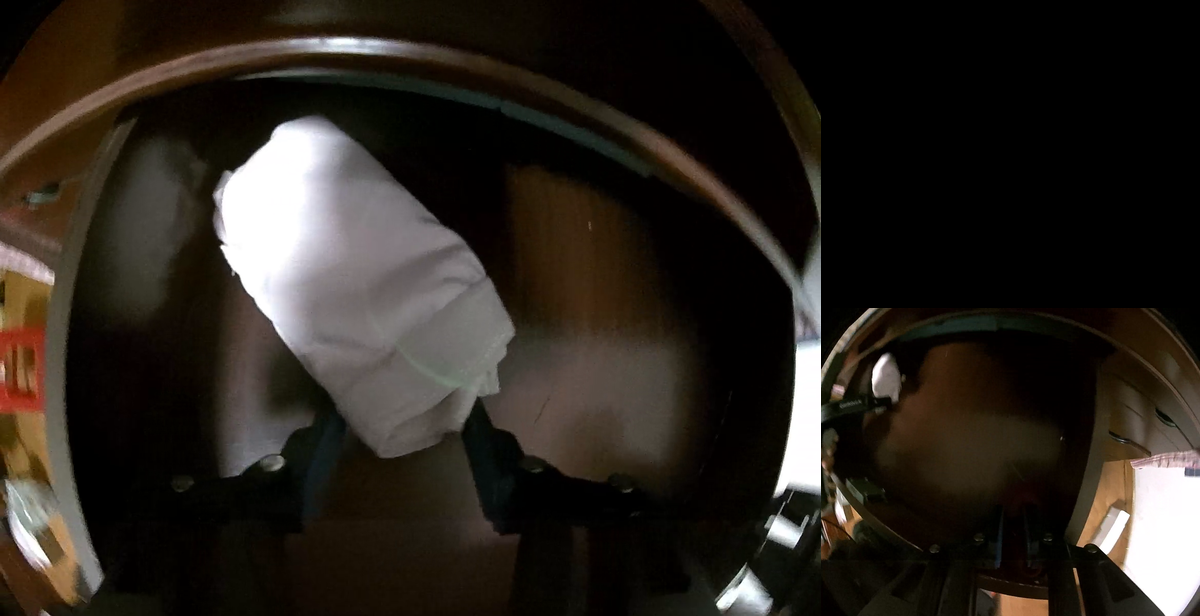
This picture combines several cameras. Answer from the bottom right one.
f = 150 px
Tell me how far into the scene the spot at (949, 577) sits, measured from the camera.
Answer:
0.047 meters
